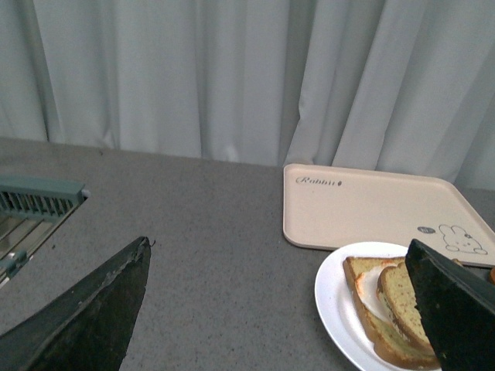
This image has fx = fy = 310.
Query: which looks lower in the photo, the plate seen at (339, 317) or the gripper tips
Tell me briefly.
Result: The plate seen at (339, 317) is lower in the photo.
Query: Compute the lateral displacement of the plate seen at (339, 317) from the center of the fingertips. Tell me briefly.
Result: Probably 102mm to the right.
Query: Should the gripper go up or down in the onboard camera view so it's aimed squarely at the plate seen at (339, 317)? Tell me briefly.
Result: Go down.
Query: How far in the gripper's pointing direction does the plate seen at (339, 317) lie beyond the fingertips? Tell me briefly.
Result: Close to 167mm.
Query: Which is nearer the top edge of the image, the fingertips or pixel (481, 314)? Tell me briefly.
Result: The fingertips are closer to the top edge than pixel (481, 314).
